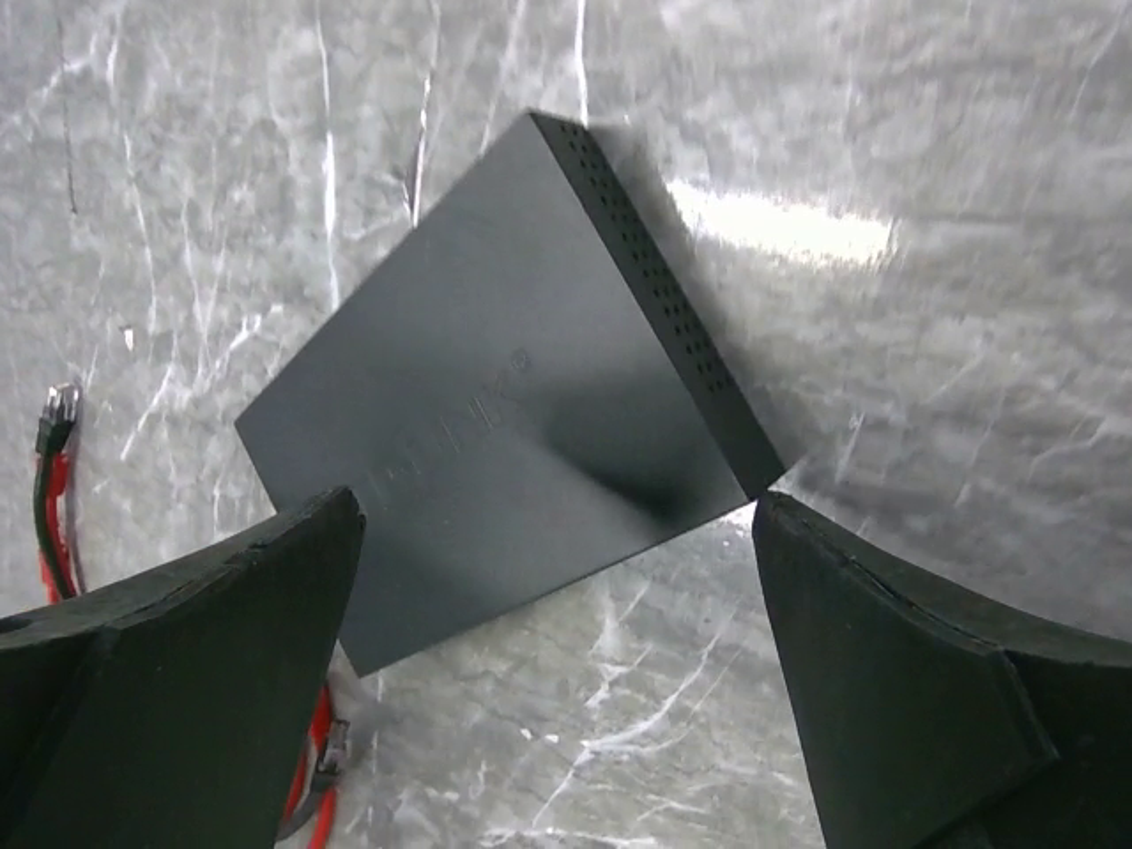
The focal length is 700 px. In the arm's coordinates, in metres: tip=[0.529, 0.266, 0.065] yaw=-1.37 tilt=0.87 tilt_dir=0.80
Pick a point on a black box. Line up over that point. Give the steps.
Black box: pixel (524, 402)
Spot straight below the gripper: (599, 487)
Error right in the image ≈ -0.022 m
Error up in the image ≈ 0.018 m
Image right, in the arm's axes = (cos(yaw), sin(yaw)) = (cos(-1.37), sin(-1.37)) = (0.199, -0.980)
Image up, in the arm's axes = (-sin(yaw), cos(yaw)) = (0.980, 0.199)
Move = error right * image right + error up * image up = -0.022 * (0.199, -0.980) + 0.018 * (0.980, 0.199) = (0.013, 0.025) m
Goal = tip + move = (0.529, 0.266) + (0.013, 0.025) = (0.542, 0.291) m
Distance to move = sqrt(0.013^2 + 0.025^2) = 0.028 m
Lined up to begin with (within 0.02 m)? 0.028 >= 0.02, so no
